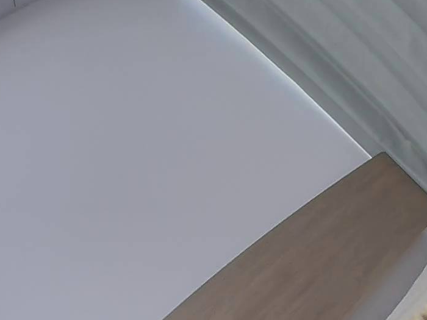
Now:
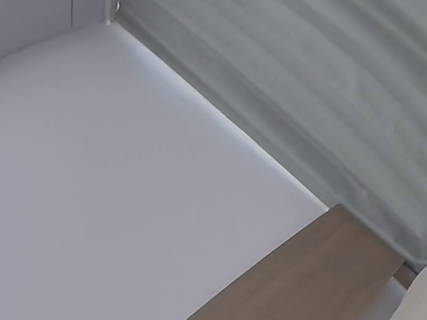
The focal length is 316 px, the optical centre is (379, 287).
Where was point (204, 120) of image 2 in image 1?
[251, 64]
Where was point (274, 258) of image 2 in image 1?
[323, 199]
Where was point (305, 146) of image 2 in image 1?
[353, 94]
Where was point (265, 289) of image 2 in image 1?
[315, 227]
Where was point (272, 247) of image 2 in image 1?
[321, 188]
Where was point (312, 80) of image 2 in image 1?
[366, 32]
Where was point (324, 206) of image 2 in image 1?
[367, 153]
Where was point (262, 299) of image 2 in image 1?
[313, 236]
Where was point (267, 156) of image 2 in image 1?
[314, 101]
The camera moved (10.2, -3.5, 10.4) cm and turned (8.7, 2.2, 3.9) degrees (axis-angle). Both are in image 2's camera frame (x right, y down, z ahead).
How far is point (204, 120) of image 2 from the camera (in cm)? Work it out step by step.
Match in image 1: (251, 64)
Lens distortion: too large to triangulate
Depth ≈ 127.0 cm
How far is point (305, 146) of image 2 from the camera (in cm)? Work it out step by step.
Match in image 1: (353, 94)
Lens distortion: too large to triangulate
Depth ≈ 126.3 cm
